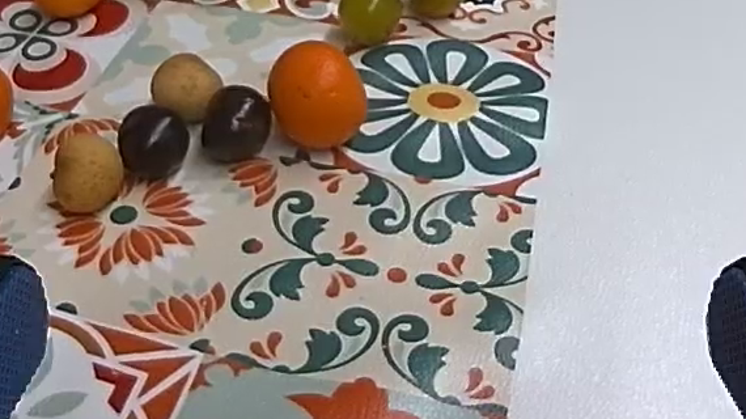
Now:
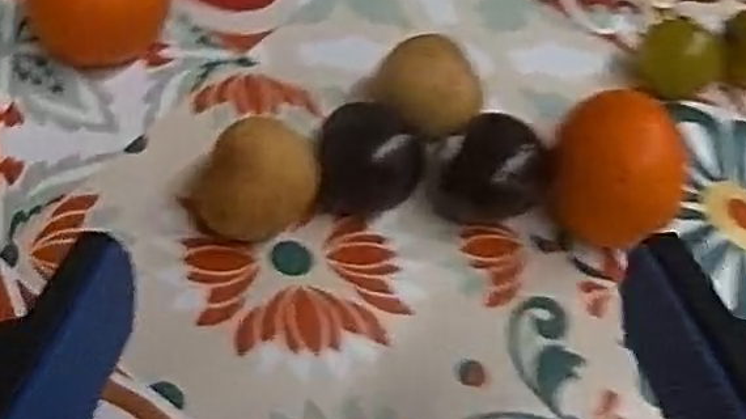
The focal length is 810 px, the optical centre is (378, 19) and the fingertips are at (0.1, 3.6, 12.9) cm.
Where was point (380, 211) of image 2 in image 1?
[172, 172]
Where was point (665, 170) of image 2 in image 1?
[342, 84]
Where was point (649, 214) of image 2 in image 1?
[341, 115]
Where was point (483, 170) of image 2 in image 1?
[225, 124]
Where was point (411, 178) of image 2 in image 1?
[182, 145]
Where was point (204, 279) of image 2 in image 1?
[74, 242]
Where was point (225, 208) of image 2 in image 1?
[69, 196]
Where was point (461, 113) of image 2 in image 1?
[203, 94]
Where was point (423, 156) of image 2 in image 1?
[186, 130]
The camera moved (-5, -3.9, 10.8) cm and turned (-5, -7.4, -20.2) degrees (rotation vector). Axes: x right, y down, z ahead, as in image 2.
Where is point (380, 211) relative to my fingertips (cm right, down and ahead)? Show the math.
In image 1: (172, 172)
Lens distortion: small
Without the rotation = (172, 172) rotated by (5, 7.4, 20.2) degrees = (253, 39)
Parallax in y = 39 - 211 = -172 px
Pixels from centre = 39 - 19 = 20 px
Depth = (focal length * move down - pixels from centre * move ahead) / parallax = (810 * (-3.9) - 20 * 10.8) / (-172) = (-3159 - 216) / (-172) = -3375 / (-172) = 19.6 cm
Right of the camera = (x - centre x) * depth / focal length = (380 - 378) * 19.6 / 810 = 0.0 cm
Down from the camera = (y - centre y) * depth / focal length = (211 - 19) * 19.6 / 810 = 4.6 cm
From the fingertips = (right, down, depth) - fingertips = (0.0, 4.6, 19.6) - (0.1, 3.6, 12.9) = (-0.1, 1.0, 6.7) cm
Between the fingers? no
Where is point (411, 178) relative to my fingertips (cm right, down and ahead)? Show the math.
In image 1: (182, 145)
Lens distortion: small
Without the rotation = (182, 145) rotated by (5, 7.4, 20.2) degrees = (271, 18)
Parallax in y = 18 - 178 = -160 px
Pixels from centre = 18 - 19 = -1 px
Depth = (focal length * move down - pixels from centre * move ahead) / parallax = (810 * (-3.9) - (-1) * 10.8) / (-160) = (-3159 - (-10.8)) / (-160) = -3148.2 / (-160) = 19.7 cm
Right of the camera = (x - centre x) * depth / focal length = (411 - 378) * 19.7 / 810 = 0.8 cm
Down from the camera = (y - centre y) * depth / focal length = (178 - 19) * 19.7 / 810 = 3.9 cm
From the fingertips = (right, down, depth) - fingertips = (0.8, 3.9, 19.7) - (0.1, 3.6, 12.9) = (0.7, 0.3, 6.8) cm
Between the fingers? no
